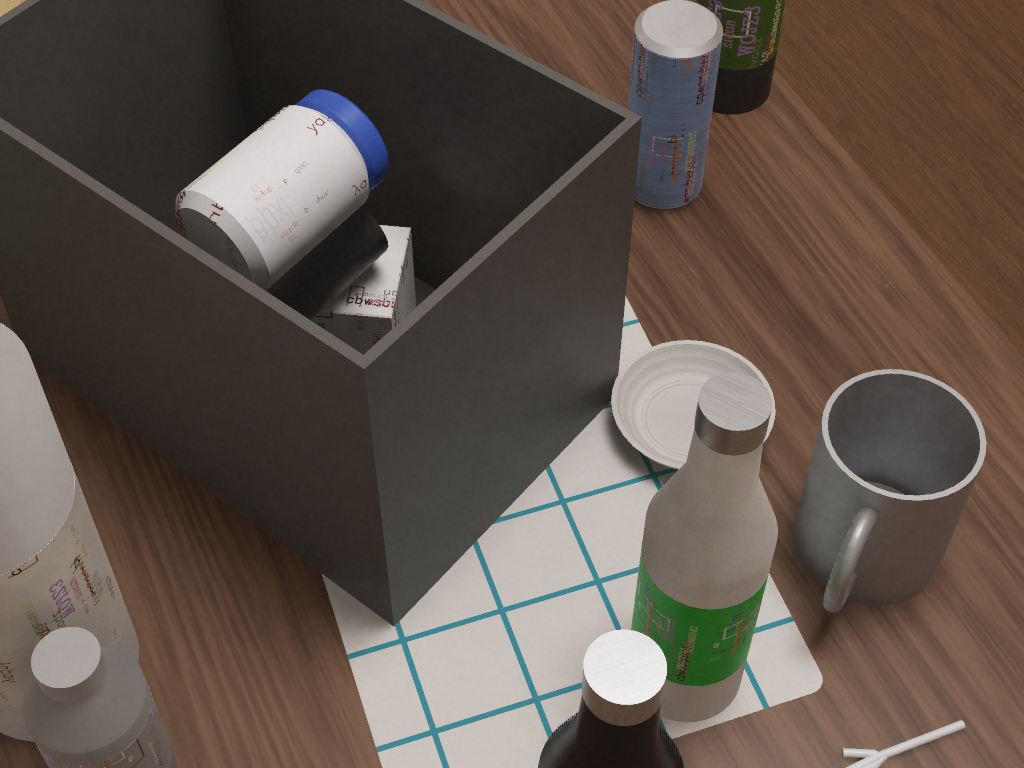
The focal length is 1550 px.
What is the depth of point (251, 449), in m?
0.798
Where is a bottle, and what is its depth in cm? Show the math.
Position in the image: (709, 551)
Edges: (644, 531), (771, 562)
Size in pixels = √((771 - 644)² + (562 - 531)²) = 131 px
Physical size ≈ 5.8 cm
Depth = focal length × physical size / size in pixels = 1550 × 5.8 / 131 = 68.6 cm
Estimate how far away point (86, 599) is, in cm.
72.7
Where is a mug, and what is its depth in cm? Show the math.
Position in the image: (894, 455)
Edges: (858, 603), (920, 373)
Size in pixels = √((920 - 858)² + (603 - 373)²) = 238 px
Physical size ≈ 12.9 cm
Depth = focal length × physical size / size in pixels = 1550 × 12.9 / 238 = 84.0 cm
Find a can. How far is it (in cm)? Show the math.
Position in the image: (673, 99)
Edges: (628, 100), (712, 108)
Size in pixels = √((712 - 628)² + (108 - 100)²) = 84 px
Physical size ≈ 5.2 cm
Depth = focal length × physical size / size in pixels = 1550 × 5.2 / 84 = 96.0 cm
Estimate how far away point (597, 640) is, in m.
0.564
